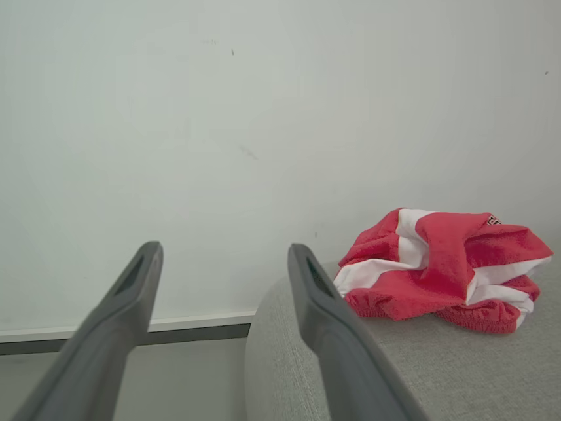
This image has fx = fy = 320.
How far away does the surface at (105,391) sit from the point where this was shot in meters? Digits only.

0.060

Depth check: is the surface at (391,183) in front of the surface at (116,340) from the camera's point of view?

No

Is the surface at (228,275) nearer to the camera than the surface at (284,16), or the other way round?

surface at (284,16)

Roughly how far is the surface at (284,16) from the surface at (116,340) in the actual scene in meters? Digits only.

0.552

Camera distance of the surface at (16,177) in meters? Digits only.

0.505

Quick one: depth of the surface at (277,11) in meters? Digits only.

0.506

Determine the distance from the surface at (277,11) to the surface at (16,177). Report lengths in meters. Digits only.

0.524

